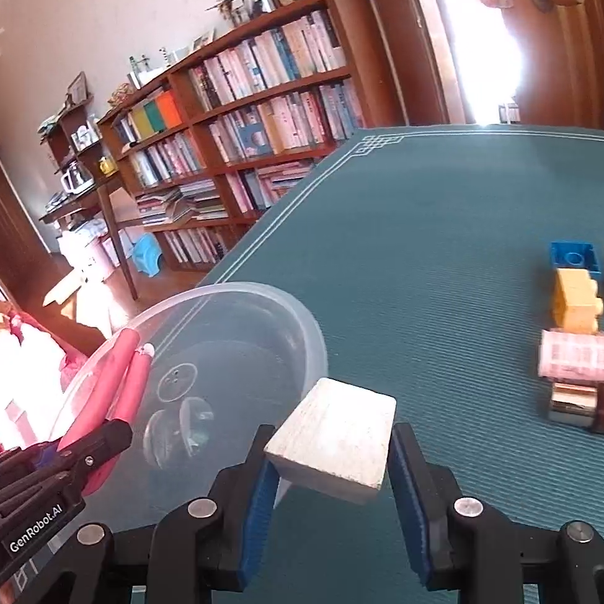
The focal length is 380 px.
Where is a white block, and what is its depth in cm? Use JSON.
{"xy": [331, 448], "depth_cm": 10.0}
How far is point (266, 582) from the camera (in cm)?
14.8
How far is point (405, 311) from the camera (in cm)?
24.8
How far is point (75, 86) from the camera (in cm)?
167.0
